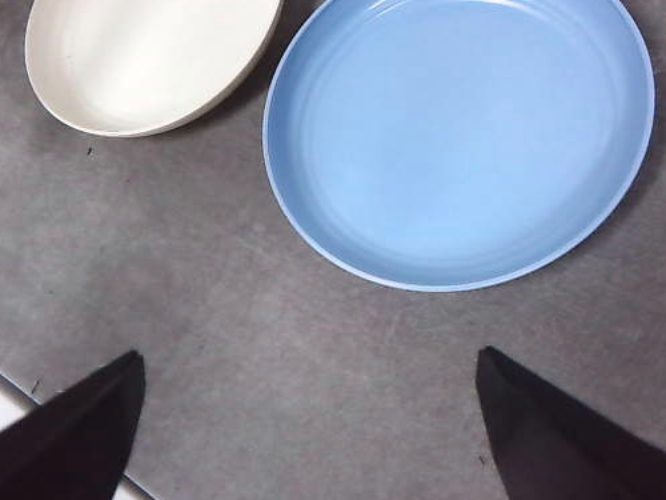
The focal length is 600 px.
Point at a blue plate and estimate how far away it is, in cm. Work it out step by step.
Position in the image: (460, 112)
Edge pixels: (264, 116), (653, 116)
Apparent size = 653 − 264 = 389 px
True size ≈ 19.8 cm
Depth = focal length × true size ÷ apparent size = 600 × 19.8 ÷ 389 = 30.5 cm
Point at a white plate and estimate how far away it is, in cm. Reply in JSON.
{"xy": [155, 15], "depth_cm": 42.3}
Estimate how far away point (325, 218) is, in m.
0.34
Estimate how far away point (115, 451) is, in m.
0.11
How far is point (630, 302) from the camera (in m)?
0.28
